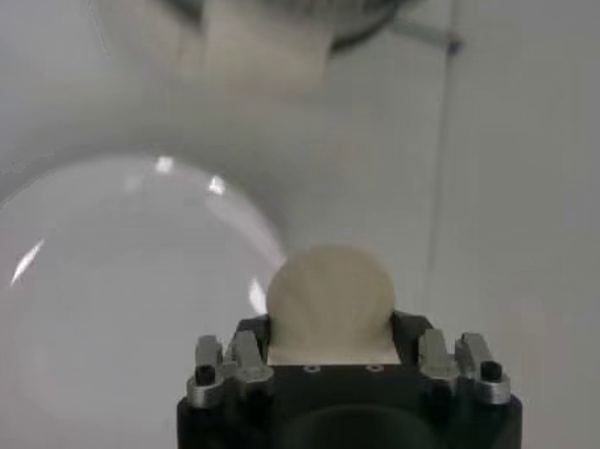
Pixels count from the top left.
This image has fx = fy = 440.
Camera distance of point (470, 28) (inches)? Answer in a sentence.
It's roughly 23.4 inches from the lens.
Of point (46, 336) and point (536, 57), which sits deeper in the scene? Answer in a sentence.
I think point (536, 57).
how far away is point (592, 52) from the camera in this shot
Measure in inches. Answer in a sentence.
The camera is 26.9 inches from point (592, 52).
What distance is point (364, 25) from the camera at (inches)? Answer in a sentence.
It's about 11.8 inches away.
In three-dimensional space, how far apart are point (218, 314) and point (470, 28) (inches)? Tell me briefly.
Roughly 20.0 inches in a straight line.
In this image, is point (305, 208) over 10 inches away from the camera? Write 1 for yes and 0 for no.
1
